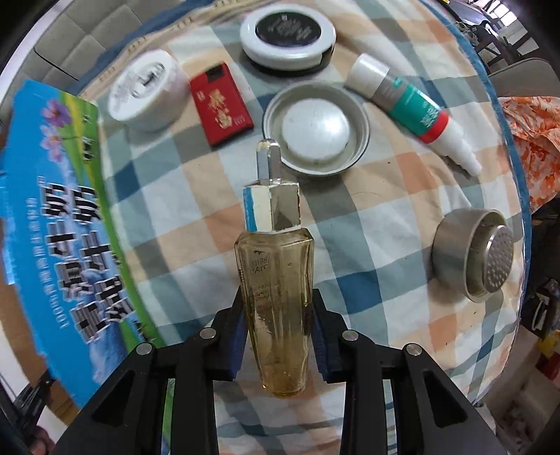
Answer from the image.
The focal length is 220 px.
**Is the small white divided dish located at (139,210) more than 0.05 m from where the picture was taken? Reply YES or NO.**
I'd need a view that shows the small white divided dish, and this one doesn't.

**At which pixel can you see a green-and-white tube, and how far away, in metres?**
(413,110), 0.103 m

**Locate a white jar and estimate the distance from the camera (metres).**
(147,90), 0.091 m

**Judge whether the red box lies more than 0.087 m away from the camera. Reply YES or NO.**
YES

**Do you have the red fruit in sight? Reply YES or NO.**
NO

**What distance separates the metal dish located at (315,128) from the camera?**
0.115 m

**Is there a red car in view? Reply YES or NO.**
NO

